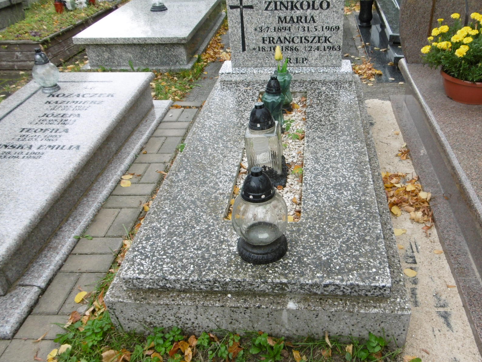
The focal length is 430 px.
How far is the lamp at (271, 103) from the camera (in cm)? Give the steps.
Endpoints: (275, 76), (274, 120)
Real span ≈ 21.3 cm
Span in the image = sqrt((275 - 274)^2 + (120 - 76)^2) = 44 px
Depth = focal length * real span / span in the image = 430 * 21.3 / 44 = 208.2 cm
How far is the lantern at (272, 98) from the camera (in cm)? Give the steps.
Endpoints: (276, 76), (275, 120)
Real span ≈ 21.2 cm
Span in the image = sqrt((276 - 275)^2 + (120 - 76)^2) = 44 px
Depth = focal length * real span / span in the image = 430 * 21.2 / 44 = 207.2 cm
